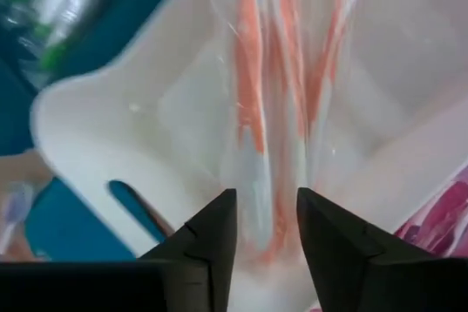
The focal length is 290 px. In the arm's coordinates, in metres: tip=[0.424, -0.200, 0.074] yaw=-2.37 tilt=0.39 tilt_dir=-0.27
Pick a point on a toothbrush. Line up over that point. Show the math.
Toothbrush: at (17, 205)
Going straight down, the gripper lands at: (279, 193)
Gap right in the image ≈ -0.199 m
Gap up in the image ≈ -0.023 m
Image right, in the arm's axes = (cos(yaw), sin(yaw)) = (cos(-2.37), sin(-2.37)) = (-0.717, -0.697)
Image up, in the arm's axes = (-sin(yaw), cos(yaw)) = (0.697, -0.717)
Move = gap right * image right + gap up * image up = -0.199 * (-0.717, -0.697) + (-0.023) * (0.697, -0.717) = (0.127, 0.155) m
Goal = tip + move = (0.424, -0.200) + (0.127, 0.155) = (0.551, -0.045) m
Length of the move = sqrt(0.127^2 + 0.155^2) = 0.200 m
Lined up before the move (within 0.02 m)? 0.200 >= 0.02, so no
